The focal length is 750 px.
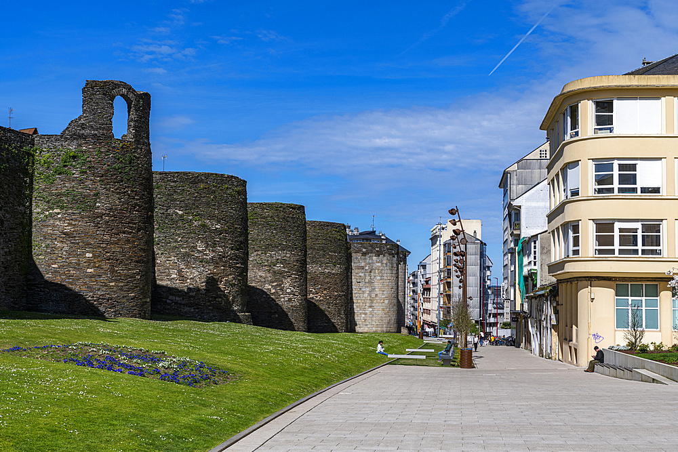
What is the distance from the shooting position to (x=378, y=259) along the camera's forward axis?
69.7 meters

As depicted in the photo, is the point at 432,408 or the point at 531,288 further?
the point at 531,288

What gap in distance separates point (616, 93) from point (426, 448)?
1156 inches

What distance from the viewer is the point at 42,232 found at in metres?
31.5

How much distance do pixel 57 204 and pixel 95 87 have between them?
18.0 ft

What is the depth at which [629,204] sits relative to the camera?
118 ft

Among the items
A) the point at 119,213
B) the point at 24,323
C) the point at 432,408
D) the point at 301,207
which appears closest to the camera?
the point at 432,408

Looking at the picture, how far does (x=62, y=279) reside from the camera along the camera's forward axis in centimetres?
3112

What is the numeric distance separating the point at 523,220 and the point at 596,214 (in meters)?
33.4

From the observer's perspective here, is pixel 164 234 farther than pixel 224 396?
Yes

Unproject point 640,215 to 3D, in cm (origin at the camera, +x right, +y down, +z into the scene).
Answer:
(1445, -49, 3578)

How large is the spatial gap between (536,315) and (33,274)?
36194 millimetres

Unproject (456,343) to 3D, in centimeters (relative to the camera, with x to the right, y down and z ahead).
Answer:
(856, 858, 5431)

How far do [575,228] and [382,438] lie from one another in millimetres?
27367

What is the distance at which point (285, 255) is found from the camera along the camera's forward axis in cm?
5072

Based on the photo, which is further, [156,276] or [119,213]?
[156,276]

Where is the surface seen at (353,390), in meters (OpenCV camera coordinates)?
(0.41, 4.68, 21.19)

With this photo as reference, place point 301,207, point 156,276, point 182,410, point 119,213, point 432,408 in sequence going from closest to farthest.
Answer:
point 182,410, point 432,408, point 119,213, point 156,276, point 301,207

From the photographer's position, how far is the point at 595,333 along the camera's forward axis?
118 ft

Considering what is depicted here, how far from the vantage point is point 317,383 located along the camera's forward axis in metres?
22.2

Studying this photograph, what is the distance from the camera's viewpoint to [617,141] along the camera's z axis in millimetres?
36094

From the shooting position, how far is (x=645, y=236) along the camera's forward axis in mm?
35875

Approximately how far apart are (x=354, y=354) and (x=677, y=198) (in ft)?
56.0
